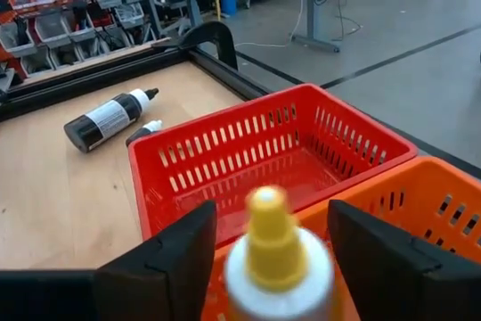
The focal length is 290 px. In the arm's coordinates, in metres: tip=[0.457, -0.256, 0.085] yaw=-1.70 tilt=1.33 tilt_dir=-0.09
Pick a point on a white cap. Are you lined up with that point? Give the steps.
White cap: pixel (136, 93)
Spot straight below the gripper: (283, 313)
Error right in the picture: about -0.145 m
Error up in the picture: about 0.249 m
Picture right, in the arm's axes = (cos(yaw), sin(yaw)) = (cos(-1.70), sin(-1.70)) = (-0.129, -0.992)
Picture up, in the arm's axes = (-sin(yaw), cos(yaw)) = (0.992, -0.129)
Move = error right * picture right + error up * picture up = -0.145 * (-0.129, -0.992) + 0.249 * (0.992, -0.129) = (0.266, 0.112) m
Goal = tip + move = (0.457, -0.256) + (0.266, 0.112) = (0.723, -0.144) m
Length of the move = sqrt(0.266^2 + 0.112^2) = 0.289 m
Lined up (within 0.02 m)? 0.289 >= 0.02, so no
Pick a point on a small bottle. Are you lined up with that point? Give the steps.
Small bottle: pixel (98, 124)
Spot straight below the gripper: (283, 313)
Error right in the picture: about -0.172 m
Error up in the picture: about 0.192 m
Picture right, in the arm's axes = (cos(yaw), sin(yaw)) = (cos(-1.70), sin(-1.70)) = (-0.129, -0.992)
Picture up, in the arm's axes = (-sin(yaw), cos(yaw)) = (0.992, -0.129)
Move = error right * picture right + error up * picture up = -0.172 * (-0.129, -0.992) + 0.192 * (0.992, -0.129) = (0.213, 0.146) m
Goal = tip + move = (0.457, -0.256) + (0.213, 0.146) = (0.670, -0.110) m
Length of the move = sqrt(0.213^2 + 0.146^2) = 0.258 m
Lined up (within 0.02 m)? 0.258 >= 0.02, so no
